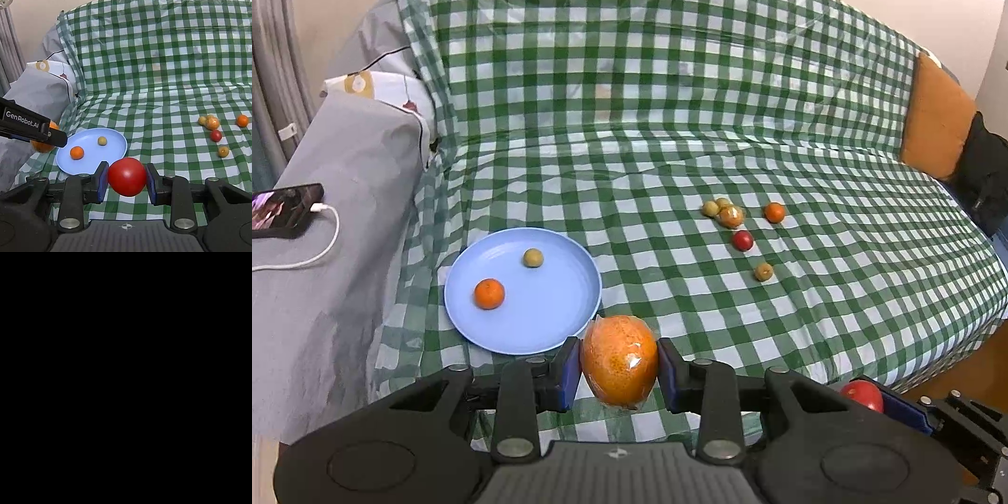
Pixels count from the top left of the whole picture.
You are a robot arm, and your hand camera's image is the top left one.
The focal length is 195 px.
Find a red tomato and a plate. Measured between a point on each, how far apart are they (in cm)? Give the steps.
Red tomato: at (127, 176), depth ≈ 11.9 cm
Plate: at (115, 147), depth ≈ 52.6 cm
Difference in the image plane ≈ 5.0 cm
Depth difference = 52.6 - 11.9 = 40.7 cm
Total distance = √(difference in the image plane² + depth difference²) = √(5.0² + 40.7²) = 41.0 cm
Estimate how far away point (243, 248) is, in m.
0.039
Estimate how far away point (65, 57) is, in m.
0.795
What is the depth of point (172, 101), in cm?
68.4
